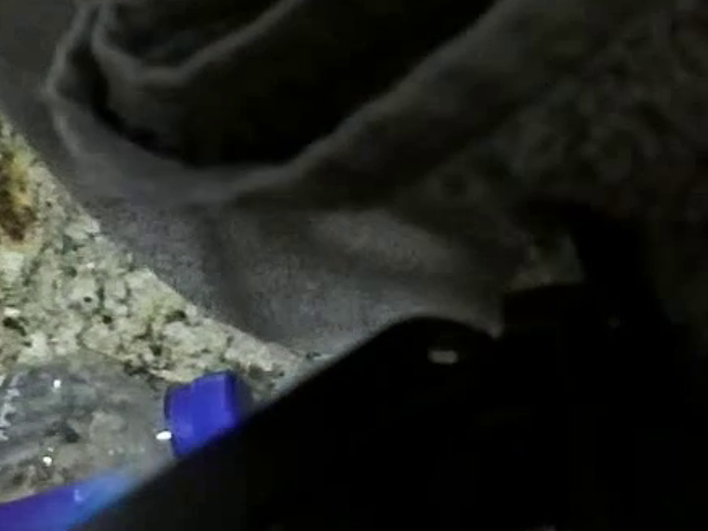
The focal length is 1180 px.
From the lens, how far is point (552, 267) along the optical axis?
14.1 centimetres

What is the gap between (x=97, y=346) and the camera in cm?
42.9

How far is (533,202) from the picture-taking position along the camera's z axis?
0.131 meters

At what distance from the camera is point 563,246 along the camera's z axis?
0.450 ft

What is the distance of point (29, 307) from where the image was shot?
0.420 m

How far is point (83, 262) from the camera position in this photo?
41.0cm

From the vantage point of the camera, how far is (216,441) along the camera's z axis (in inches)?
4.28

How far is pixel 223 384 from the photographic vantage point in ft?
1.323

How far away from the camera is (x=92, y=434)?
1.380ft
